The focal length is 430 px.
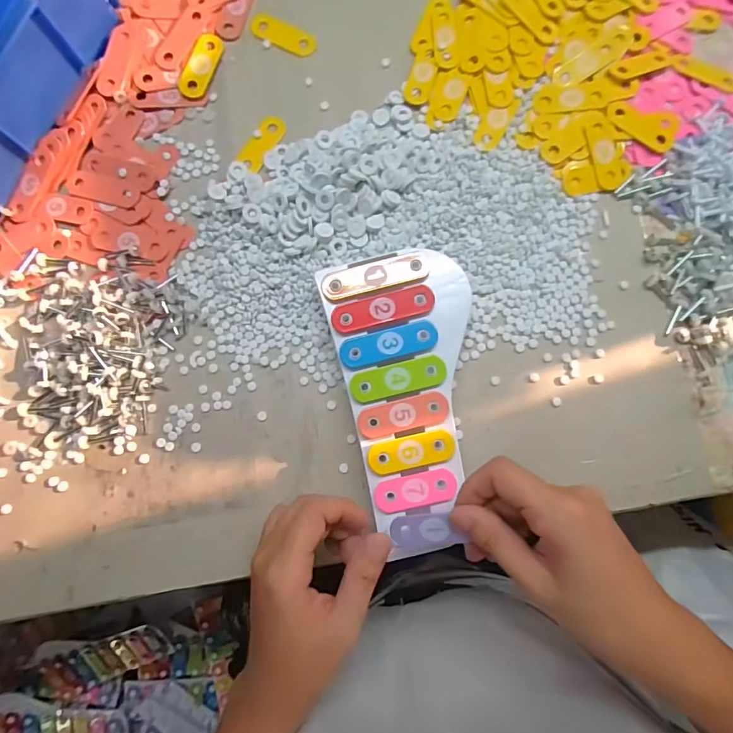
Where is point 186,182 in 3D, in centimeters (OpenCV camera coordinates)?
(-16.2, -16.5, 38.5)

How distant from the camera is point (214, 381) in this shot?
36.2cm

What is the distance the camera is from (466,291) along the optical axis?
13.12 inches

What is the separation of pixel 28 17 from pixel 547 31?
16.71 inches

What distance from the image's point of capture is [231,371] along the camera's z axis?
1.189 ft

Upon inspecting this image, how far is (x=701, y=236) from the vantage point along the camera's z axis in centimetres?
36.4

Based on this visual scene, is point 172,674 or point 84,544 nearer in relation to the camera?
point 84,544

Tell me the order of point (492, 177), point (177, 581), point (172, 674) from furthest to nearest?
point (172, 674)
point (492, 177)
point (177, 581)

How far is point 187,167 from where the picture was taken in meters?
0.385

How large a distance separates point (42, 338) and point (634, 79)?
0.565 meters

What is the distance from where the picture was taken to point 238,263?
365 mm

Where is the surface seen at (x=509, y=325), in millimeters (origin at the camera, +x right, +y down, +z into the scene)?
(121, -34, 361)

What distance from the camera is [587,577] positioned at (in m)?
0.219

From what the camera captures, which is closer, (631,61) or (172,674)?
(631,61)

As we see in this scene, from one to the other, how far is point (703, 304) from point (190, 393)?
0.436 metres

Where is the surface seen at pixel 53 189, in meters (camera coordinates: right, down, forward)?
(-0.278, -0.157, 0.380)

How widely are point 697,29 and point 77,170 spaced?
58.3cm

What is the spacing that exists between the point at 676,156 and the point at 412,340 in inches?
11.35

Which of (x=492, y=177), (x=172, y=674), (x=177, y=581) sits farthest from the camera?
(x=172, y=674)

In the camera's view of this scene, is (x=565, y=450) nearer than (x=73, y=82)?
Yes

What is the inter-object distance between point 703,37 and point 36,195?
24.61 inches

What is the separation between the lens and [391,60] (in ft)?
1.298

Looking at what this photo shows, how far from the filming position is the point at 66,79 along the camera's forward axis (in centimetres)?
37.7
